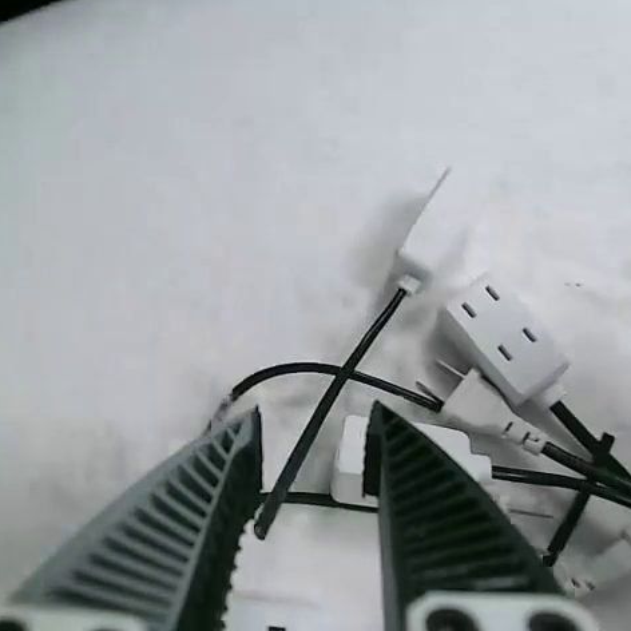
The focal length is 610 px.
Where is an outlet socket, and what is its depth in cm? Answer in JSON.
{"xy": [504, 340], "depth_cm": 21.5}
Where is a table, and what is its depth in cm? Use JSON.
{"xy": [71, 191], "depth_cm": 26.8}
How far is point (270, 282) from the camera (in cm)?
24.6
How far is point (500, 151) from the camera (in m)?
0.25
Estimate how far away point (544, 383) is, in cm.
21.3
